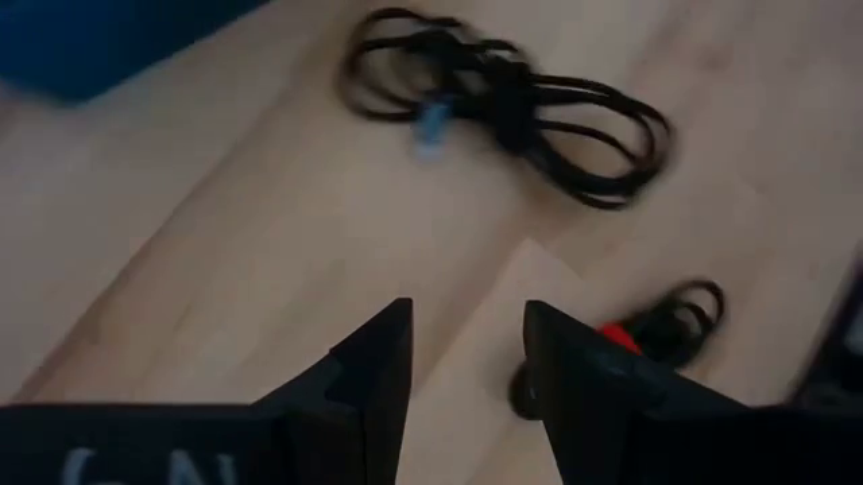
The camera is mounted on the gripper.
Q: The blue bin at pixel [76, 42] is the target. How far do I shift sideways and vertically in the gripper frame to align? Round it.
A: 13 cm to the left / 7 cm up
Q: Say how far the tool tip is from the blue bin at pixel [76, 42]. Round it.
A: 17 cm
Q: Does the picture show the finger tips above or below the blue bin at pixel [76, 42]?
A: below
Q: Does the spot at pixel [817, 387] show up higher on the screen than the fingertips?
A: no
